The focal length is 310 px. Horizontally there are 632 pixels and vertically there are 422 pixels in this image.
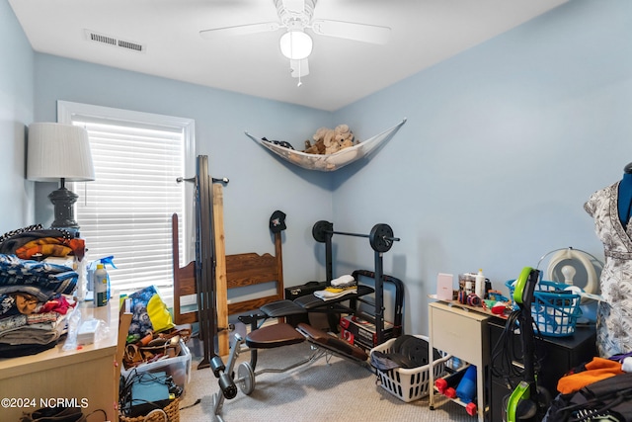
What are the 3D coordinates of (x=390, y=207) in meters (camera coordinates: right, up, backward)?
(0.75, 0.04, -3.10)

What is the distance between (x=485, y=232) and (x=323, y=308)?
151cm

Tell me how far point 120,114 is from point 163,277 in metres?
1.50

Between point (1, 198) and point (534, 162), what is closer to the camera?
point (1, 198)

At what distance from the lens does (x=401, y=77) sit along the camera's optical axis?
290 centimetres

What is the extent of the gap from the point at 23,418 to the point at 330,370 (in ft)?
6.73

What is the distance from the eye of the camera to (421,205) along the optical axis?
280 cm

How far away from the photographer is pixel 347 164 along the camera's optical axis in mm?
3434

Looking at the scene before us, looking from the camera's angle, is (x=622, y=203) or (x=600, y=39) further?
(x=600, y=39)

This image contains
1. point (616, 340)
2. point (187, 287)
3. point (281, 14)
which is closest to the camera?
point (616, 340)

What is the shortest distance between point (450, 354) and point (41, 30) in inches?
137

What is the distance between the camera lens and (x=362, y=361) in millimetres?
2537

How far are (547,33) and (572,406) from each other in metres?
2.11

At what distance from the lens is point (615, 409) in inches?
40.7

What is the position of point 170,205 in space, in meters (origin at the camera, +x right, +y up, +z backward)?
(-1.39, 0.06, -2.95)

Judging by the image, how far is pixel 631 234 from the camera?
54.4 inches

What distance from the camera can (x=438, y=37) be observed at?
2.23m

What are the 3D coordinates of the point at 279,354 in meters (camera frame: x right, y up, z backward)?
(-0.34, -1.35, -2.92)

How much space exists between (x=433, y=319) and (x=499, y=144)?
1334mm

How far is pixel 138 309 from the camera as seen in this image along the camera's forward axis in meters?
2.42

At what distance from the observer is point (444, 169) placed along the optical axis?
2.60 meters

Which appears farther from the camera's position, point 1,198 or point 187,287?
point 187,287

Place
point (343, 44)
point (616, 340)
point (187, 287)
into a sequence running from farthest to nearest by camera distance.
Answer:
point (187, 287), point (343, 44), point (616, 340)
